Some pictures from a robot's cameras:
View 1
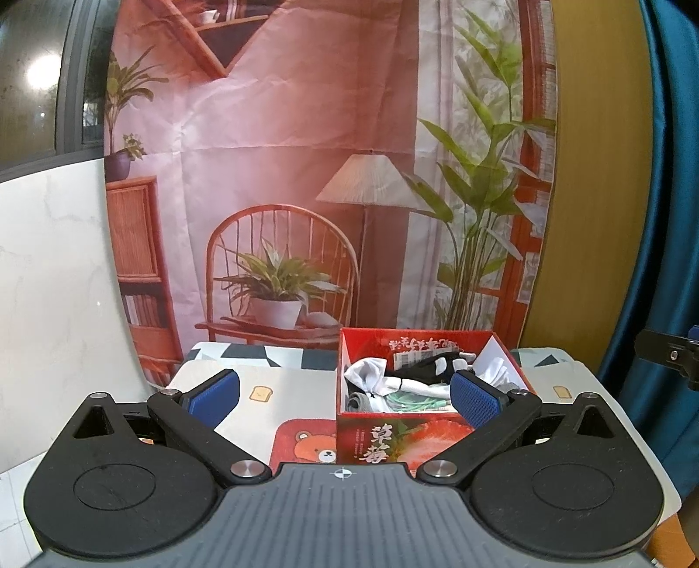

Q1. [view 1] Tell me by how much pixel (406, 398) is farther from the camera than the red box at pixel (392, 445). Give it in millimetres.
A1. Around 69 millimeters.

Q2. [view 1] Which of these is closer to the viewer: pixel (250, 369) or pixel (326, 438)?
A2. Pixel (326, 438).

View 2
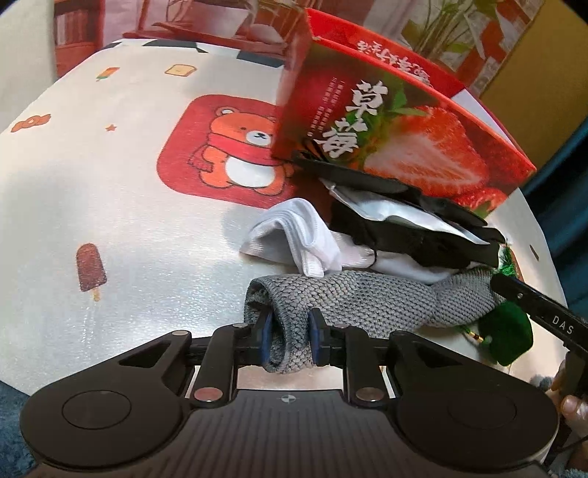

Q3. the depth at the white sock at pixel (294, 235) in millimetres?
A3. Around 165 millimeters.

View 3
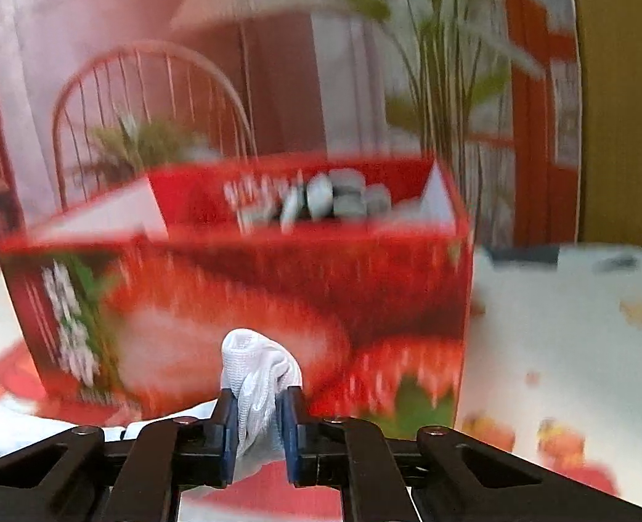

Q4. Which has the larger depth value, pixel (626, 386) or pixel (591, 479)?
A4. Pixel (626, 386).

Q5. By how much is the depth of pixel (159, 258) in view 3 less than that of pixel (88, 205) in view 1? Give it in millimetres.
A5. 579 millimeters.

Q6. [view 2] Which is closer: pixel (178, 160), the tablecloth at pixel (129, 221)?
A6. The tablecloth at pixel (129, 221).

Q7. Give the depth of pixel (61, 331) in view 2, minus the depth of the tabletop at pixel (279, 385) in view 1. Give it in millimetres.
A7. -514 millimeters.

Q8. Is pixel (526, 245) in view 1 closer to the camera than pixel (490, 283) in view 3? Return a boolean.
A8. False

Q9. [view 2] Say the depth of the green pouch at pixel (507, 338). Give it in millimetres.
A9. Around 187 millimeters.

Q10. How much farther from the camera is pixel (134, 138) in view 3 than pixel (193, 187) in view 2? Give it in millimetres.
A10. 509 millimeters.

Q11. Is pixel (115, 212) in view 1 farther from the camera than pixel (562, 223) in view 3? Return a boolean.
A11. True

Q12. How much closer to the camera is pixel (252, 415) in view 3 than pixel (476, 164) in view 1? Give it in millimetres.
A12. 575 millimeters.

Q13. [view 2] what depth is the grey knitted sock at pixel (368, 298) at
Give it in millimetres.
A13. Around 162 millimeters.

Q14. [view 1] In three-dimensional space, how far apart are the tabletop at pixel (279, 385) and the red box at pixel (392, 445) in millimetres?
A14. Around 296 millimeters.

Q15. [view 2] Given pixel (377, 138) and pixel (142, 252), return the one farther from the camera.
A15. Pixel (377, 138).

